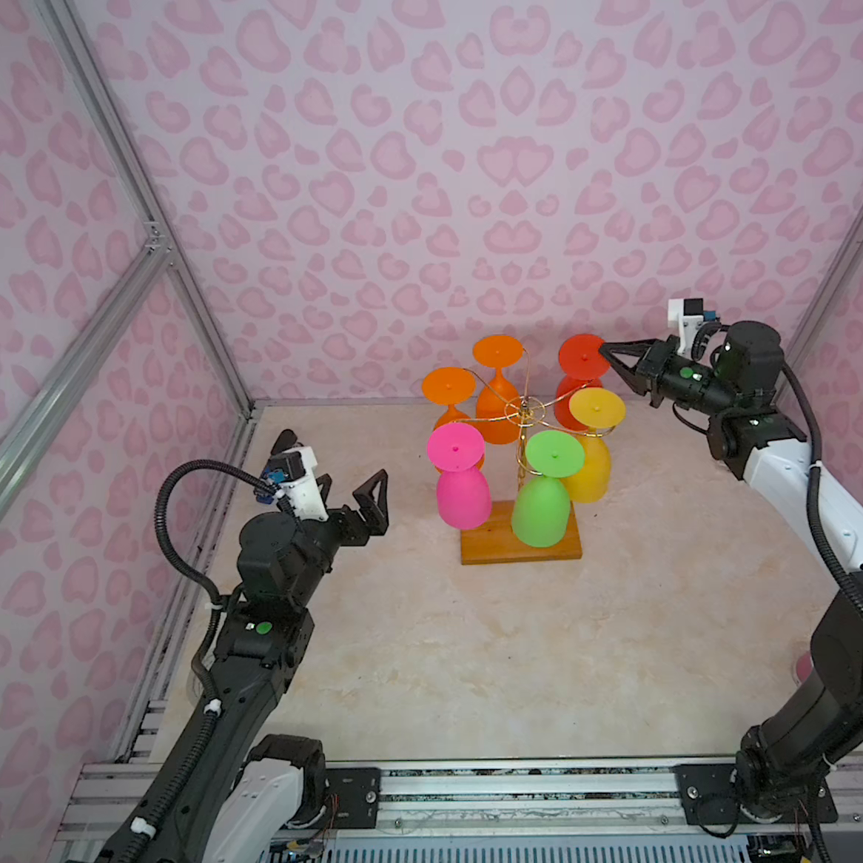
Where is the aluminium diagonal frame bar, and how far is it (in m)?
(152, 261), 0.888 m
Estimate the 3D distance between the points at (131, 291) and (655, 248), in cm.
86.7
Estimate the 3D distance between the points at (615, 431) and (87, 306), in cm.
76.6
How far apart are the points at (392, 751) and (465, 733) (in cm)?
10.7
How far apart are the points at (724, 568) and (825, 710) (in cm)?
44.1
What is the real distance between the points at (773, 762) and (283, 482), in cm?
65.0
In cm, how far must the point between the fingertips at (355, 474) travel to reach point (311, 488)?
11.1
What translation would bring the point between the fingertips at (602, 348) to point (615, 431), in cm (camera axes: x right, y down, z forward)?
0.6, 11.9, -5.1
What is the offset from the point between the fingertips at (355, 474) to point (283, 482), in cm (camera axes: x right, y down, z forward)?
-5.4, 0.2, -13.1
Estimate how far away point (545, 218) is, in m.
0.956
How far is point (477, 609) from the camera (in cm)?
92.8
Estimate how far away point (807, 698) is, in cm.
57.5
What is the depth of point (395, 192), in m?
0.919
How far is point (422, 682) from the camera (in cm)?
85.0
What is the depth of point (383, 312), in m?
1.091
